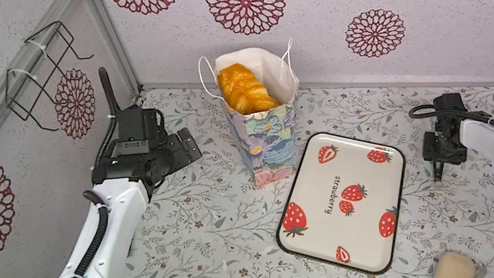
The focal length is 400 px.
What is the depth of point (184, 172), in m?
1.045
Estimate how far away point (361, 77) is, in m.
1.273
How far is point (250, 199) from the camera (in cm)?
99.3
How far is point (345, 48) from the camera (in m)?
1.191
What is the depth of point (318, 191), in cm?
100.1
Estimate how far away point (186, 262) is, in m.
0.895
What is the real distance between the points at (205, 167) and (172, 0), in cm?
44.9
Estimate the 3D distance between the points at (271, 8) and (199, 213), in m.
0.566
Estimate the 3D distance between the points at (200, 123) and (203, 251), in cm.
38.9
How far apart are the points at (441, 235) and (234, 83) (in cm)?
60.3
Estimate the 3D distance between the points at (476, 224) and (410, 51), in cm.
52.8
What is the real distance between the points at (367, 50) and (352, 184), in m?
0.424
